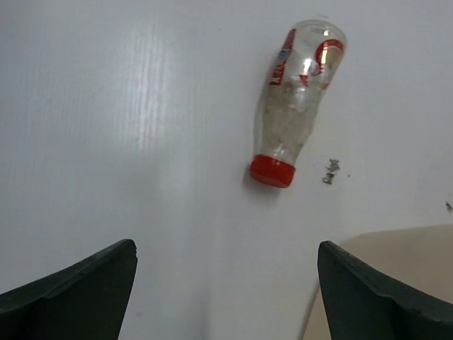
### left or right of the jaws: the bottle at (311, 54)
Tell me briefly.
In this image, the bottle at (311, 54) sits on the gripper's right.

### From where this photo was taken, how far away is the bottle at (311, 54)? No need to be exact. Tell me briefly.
The camera is separated from the bottle at (311, 54) by 30 cm.

